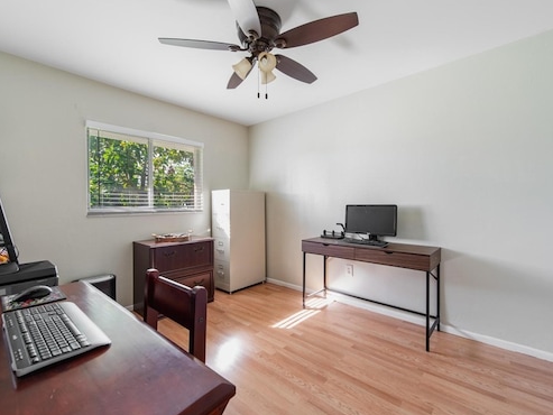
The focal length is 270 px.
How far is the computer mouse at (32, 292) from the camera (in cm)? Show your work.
Opposite edges: (12, 299), (52, 289)
Actual size ~ 19.0 cm
Size in the image = sqrt((52 - 12)**2 + (299 - 289)**2) = 41 px
Depth = focal length * actual size / size in the image = 270 * 19.0 / 41 = 125.1 cm
